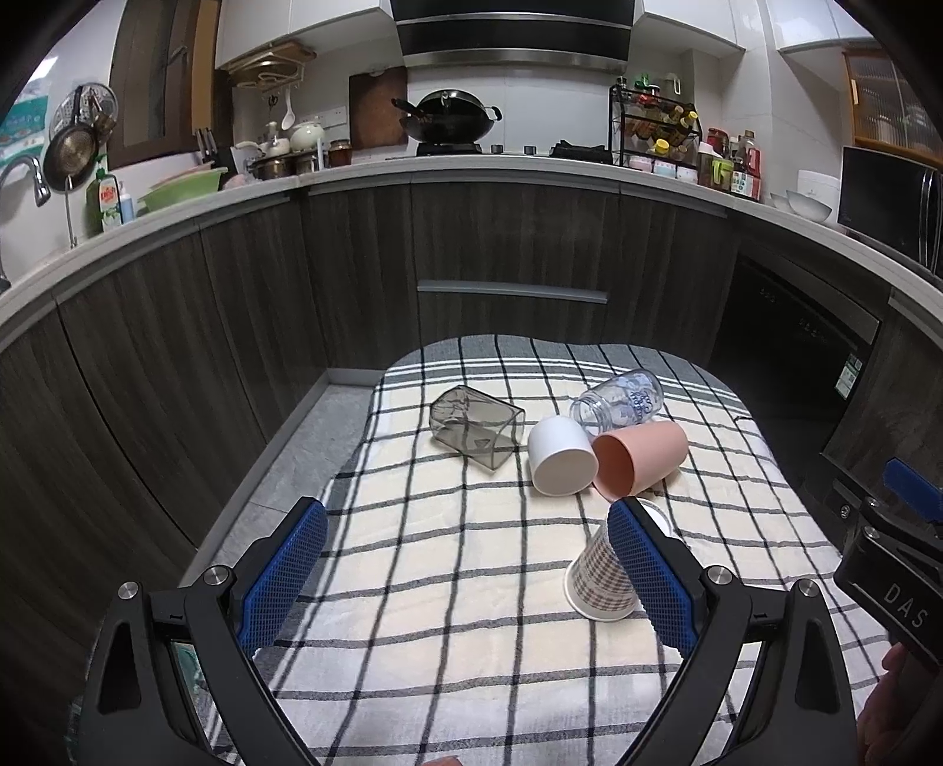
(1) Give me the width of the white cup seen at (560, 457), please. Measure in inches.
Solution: 2.5 in
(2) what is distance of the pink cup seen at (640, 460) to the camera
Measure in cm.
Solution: 32.0 cm
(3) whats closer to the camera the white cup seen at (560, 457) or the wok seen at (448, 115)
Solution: the white cup
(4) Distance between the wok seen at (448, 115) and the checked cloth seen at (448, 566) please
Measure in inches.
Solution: 47.5 in
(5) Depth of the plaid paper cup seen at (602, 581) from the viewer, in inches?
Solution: 9.1 in
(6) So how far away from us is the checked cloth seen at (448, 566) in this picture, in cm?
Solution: 30.1 cm
